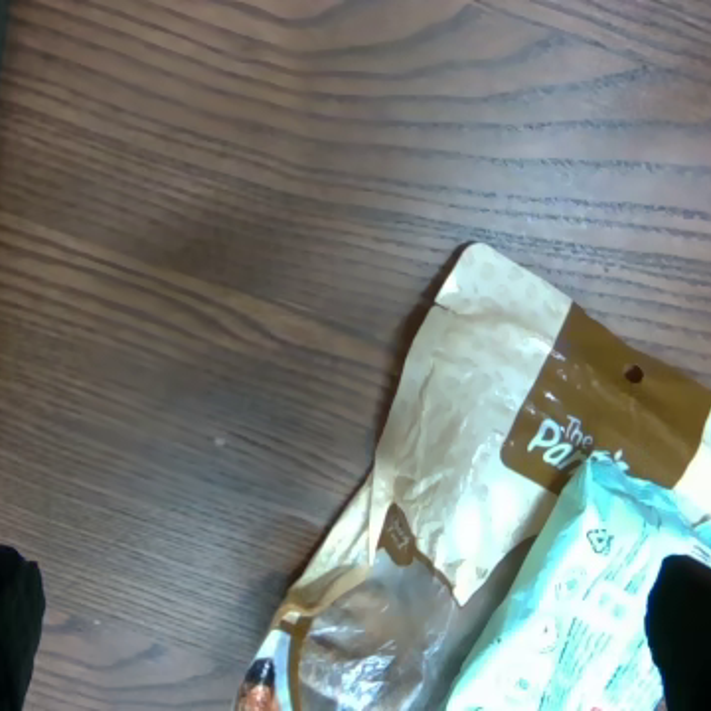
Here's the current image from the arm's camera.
1. If the two vertical halves of the frame changed places, would the teal packet located at column 559, row 654 be found to the left of the centre line?
yes
2. Suppose the shiny crinkled plastic wrapper located at column 528, row 394 gets flicked horizontally so it leaves the picture as soon as possible. Does it go left or right?
right
3. Would a small leftward step of the gripper, as seen by the wrist camera, shrink its side-to-side gap to the shiny crinkled plastic wrapper located at column 528, row 394?
no
